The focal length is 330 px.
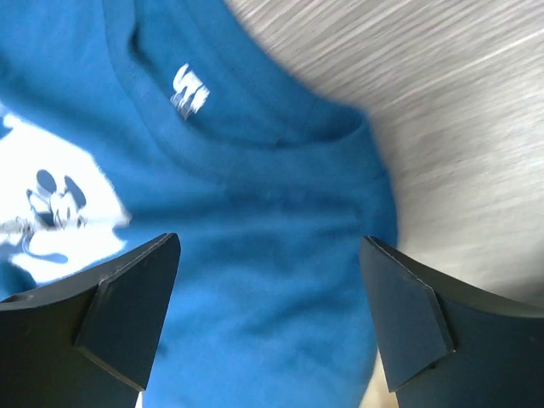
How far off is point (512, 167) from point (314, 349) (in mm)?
140

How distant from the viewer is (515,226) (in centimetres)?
13.2

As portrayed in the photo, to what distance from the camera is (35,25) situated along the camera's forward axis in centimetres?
21.8

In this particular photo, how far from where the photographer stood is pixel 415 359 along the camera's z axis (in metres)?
0.092

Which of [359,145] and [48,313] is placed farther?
[359,145]

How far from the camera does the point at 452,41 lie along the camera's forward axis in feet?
0.402

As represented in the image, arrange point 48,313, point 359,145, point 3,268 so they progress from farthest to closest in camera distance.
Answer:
point 3,268, point 359,145, point 48,313

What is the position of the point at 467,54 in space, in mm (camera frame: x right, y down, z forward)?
(72, -55, 122)

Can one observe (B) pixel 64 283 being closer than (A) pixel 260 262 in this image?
Yes

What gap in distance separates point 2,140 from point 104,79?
0.147m

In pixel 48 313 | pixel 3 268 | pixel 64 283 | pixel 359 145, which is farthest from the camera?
pixel 3 268

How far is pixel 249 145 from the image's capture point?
0.571ft

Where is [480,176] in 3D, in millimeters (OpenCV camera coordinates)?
(83, -11, 132)

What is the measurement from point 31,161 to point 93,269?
22.7 cm

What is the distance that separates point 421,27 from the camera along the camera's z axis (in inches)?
4.94

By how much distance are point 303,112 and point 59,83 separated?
0.579ft

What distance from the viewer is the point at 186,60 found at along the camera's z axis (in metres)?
0.175

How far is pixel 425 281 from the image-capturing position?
0.092m

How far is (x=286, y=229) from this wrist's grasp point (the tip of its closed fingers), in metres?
0.032

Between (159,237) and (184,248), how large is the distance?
0.256 feet

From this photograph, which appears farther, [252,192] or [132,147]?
[132,147]

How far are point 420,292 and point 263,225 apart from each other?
0.106m

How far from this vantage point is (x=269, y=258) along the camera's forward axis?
0.191 metres

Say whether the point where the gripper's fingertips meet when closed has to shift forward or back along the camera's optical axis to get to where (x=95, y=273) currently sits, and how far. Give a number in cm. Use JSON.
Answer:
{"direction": "back", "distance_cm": 5.4}

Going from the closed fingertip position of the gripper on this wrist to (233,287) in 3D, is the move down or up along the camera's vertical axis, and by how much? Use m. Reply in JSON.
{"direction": "down", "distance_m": 0.034}

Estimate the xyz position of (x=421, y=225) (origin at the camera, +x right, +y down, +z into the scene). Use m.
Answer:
(0.066, 0.010, 0.149)

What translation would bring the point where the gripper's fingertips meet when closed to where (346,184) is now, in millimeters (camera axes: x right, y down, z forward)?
(37, -27, 8)
